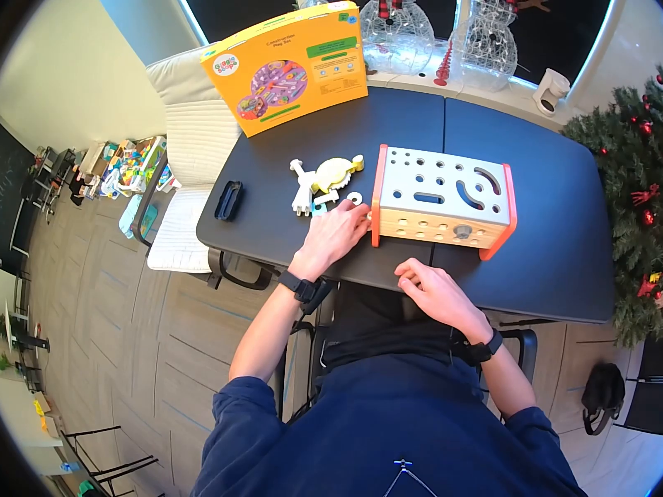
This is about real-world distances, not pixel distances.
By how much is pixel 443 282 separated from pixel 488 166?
0.746ft

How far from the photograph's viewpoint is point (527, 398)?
268 millimetres

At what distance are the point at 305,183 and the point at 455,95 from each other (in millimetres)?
1111

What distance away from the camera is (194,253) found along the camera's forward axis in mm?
983

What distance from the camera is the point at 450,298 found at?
353 mm

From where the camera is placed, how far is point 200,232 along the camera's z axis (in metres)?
0.626

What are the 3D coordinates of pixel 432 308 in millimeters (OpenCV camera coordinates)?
(155, 93, 364)

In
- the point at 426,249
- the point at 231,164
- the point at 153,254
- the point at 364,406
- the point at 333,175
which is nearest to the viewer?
the point at 364,406

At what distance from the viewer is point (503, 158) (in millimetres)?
543

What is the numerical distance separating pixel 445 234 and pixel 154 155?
2.032 m

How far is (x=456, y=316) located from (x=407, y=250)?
19.9cm

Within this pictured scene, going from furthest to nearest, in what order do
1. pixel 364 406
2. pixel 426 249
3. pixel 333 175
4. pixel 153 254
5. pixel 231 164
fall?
pixel 153 254 > pixel 231 164 > pixel 333 175 > pixel 426 249 > pixel 364 406

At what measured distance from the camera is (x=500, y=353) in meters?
0.306

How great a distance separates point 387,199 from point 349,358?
0.363 meters

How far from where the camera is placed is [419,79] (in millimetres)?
1108

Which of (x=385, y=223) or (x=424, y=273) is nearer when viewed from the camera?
(x=424, y=273)

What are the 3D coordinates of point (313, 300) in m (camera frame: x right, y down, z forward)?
(-0.033, 0.091, 0.440)

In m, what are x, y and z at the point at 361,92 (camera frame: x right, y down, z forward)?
(0.082, -0.458, 0.646)

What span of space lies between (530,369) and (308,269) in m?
0.506

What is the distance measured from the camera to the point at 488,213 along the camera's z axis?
0.353 metres

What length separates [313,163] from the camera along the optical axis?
2.023 feet

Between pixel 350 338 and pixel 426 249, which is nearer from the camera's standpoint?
pixel 426 249

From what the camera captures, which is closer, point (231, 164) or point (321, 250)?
point (321, 250)
